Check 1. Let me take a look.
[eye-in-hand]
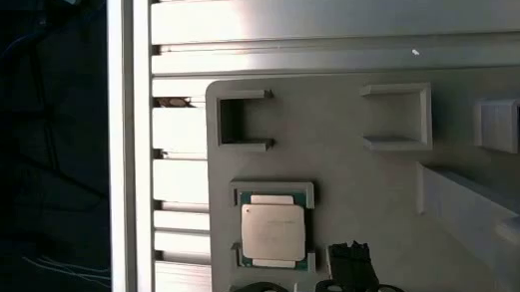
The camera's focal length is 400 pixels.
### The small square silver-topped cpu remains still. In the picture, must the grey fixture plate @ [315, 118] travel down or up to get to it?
Down

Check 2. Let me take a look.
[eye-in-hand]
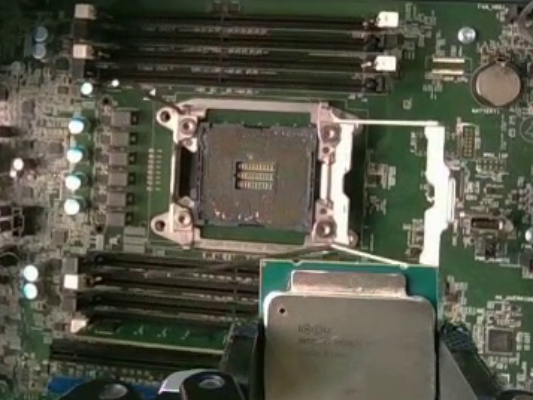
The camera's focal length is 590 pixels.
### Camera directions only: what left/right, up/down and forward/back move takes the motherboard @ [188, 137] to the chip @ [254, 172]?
Right by 3.2cm, then down by 1.7cm, then back by 0.3cm

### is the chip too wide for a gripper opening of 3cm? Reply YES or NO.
YES

